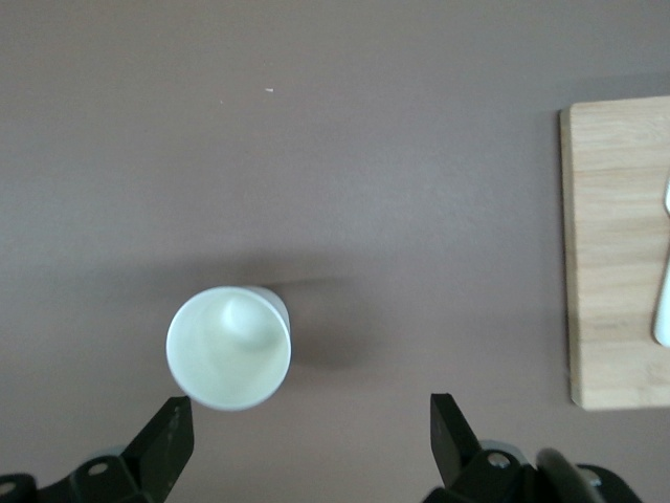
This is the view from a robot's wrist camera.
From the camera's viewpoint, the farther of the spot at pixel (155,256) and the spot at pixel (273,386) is the spot at pixel (155,256).
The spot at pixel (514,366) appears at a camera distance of 33 centimetres.
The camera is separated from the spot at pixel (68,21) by 32 centimetres.
